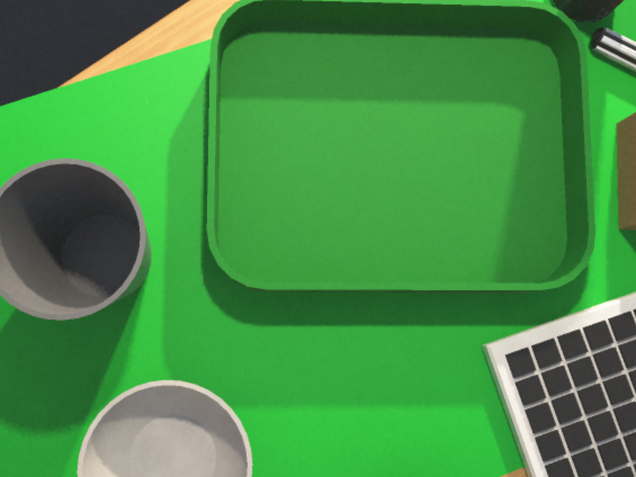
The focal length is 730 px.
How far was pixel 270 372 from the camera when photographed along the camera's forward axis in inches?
19.44

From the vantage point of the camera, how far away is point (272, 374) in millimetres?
494

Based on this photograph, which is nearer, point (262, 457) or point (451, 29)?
point (262, 457)

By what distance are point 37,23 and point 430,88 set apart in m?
0.720

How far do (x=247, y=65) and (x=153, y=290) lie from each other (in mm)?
170

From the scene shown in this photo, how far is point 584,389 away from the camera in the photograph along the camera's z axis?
489mm

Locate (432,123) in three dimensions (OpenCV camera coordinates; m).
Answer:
(0.081, -0.082, 0.519)

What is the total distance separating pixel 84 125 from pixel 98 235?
78mm

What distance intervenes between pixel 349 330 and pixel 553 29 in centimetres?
25.4

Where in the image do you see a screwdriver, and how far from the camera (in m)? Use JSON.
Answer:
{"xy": [635, 56], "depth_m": 0.520}

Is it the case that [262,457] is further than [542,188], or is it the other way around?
[542,188]

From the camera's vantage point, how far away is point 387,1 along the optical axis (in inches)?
19.29

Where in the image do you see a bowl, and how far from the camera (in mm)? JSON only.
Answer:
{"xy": [166, 448], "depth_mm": 480}

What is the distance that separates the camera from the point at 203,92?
51.4 centimetres

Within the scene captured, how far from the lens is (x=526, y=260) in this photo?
511 millimetres

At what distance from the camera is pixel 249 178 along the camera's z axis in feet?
1.659

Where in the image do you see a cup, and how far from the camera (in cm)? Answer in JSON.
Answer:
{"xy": [64, 240], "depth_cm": 49.0}

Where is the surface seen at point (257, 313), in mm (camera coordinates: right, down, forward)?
(-41, 51, 498)

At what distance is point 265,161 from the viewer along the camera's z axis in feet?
1.666

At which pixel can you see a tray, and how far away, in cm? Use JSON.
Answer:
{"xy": [399, 145], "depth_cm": 51.5}
